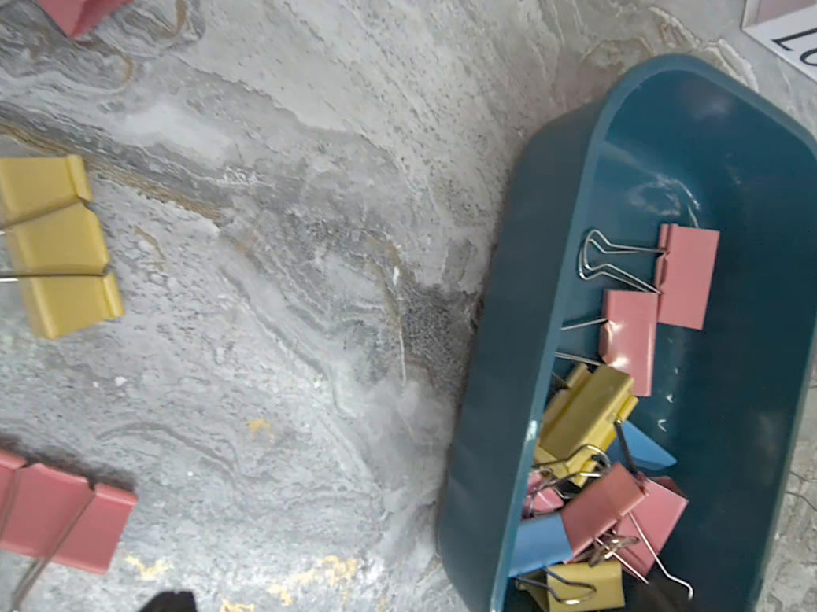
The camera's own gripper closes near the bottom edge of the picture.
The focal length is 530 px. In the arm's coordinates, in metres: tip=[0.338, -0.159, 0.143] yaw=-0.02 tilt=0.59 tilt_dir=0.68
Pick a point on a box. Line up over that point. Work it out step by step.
Box: at (478, 395)
Where the gripper would land: (268, 413)
Gap right in the picture ≈ 0.083 m
Gap up in the picture ≈ 0.002 m
Picture right, in the arm's axes = (cos(yaw), sin(yaw)) = (cos(-0.02), sin(-0.02)) = (1.000, -0.020)
Picture up, in the arm's axes = (-sin(yaw), cos(yaw)) = (0.020, 1.000)
Move = gap right * picture right + gap up * picture up = 0.083 * (1.000, -0.020) + 0.002 * (0.020, 1.000) = (0.083, 0.000) m
New position = tip + move = (0.338, -0.159) + (0.083, 0.000) = (0.421, -0.159) m
Length of the move = sqrt(0.083^2 + 0.000^2) = 0.083 m
Lined up already (within 0.02 m)? 0.083 >= 0.02, so no
